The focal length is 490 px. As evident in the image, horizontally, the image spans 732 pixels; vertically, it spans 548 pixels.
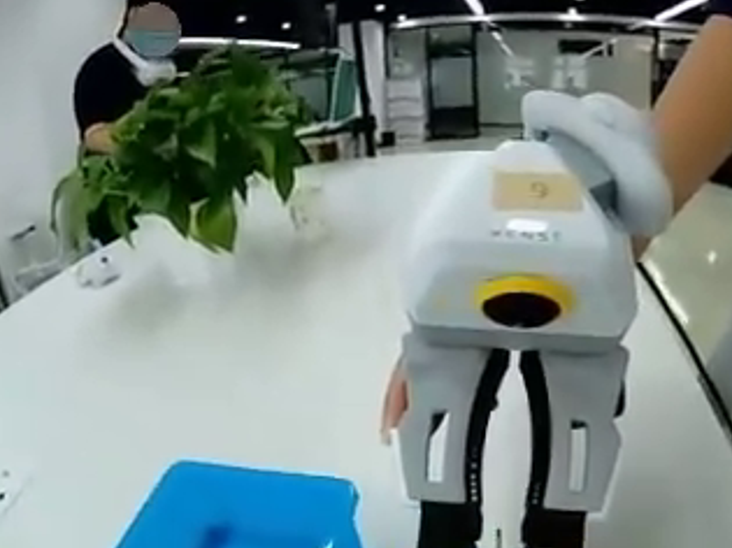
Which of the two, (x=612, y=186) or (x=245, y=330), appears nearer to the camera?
(x=612, y=186)

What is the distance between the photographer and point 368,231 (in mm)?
870

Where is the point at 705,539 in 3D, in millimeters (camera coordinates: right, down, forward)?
(180, 145, 191)

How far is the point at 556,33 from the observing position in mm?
5273

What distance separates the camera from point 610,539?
0.701 ft

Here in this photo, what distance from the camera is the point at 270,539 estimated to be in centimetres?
26.1

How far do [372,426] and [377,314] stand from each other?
7.71 inches

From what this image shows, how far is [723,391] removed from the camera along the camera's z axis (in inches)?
12.04

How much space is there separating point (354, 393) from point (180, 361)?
0.735 feet

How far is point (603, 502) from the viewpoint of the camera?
14.2 centimetres

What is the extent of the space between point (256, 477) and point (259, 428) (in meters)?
0.127

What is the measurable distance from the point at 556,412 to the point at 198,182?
1.859ft

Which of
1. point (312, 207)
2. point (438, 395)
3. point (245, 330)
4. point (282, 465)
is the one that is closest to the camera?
point (438, 395)

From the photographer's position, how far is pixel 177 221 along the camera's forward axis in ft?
1.980

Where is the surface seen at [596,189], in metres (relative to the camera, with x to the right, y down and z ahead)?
(0.067, -0.027, 0.134)

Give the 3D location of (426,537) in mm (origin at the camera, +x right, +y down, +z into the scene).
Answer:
(18, 93, 155)

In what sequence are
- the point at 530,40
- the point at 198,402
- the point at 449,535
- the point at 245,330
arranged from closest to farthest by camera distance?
the point at 449,535 → the point at 198,402 → the point at 245,330 → the point at 530,40

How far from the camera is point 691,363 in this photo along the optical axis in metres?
0.349

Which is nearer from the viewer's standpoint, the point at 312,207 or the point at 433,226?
the point at 433,226

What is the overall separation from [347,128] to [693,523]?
1826 mm

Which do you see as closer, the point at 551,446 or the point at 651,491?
the point at 551,446

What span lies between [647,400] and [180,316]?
0.555 metres

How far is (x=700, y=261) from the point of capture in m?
2.496
